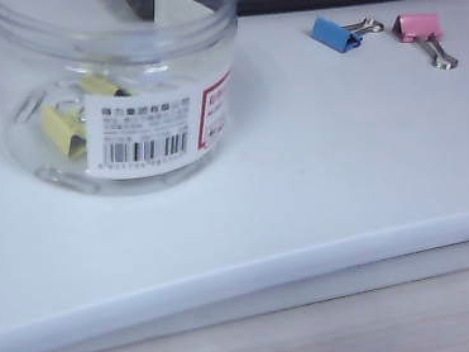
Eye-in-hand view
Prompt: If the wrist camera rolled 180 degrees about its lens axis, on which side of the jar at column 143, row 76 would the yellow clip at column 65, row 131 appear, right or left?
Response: Right

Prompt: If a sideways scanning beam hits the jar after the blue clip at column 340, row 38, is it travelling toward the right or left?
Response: Left

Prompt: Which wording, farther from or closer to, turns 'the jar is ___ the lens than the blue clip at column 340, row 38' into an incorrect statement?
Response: Farther from

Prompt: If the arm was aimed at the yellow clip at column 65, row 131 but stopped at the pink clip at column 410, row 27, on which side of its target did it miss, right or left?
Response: Right

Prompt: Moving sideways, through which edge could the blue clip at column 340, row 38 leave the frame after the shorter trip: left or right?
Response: Right

